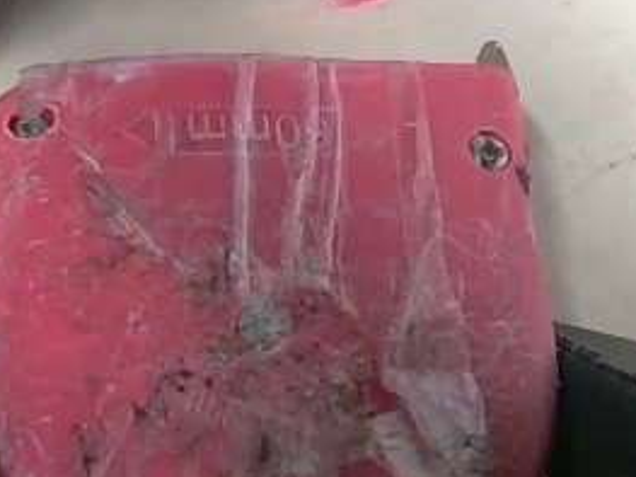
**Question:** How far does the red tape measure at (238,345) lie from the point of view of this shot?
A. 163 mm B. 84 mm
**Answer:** B

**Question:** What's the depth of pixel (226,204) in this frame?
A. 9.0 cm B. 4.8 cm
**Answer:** A

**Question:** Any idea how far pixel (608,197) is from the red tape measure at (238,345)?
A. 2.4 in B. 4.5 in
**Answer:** A

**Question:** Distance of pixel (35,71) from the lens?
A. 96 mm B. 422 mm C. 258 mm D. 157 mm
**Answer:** A

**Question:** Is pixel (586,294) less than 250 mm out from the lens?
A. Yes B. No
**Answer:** A

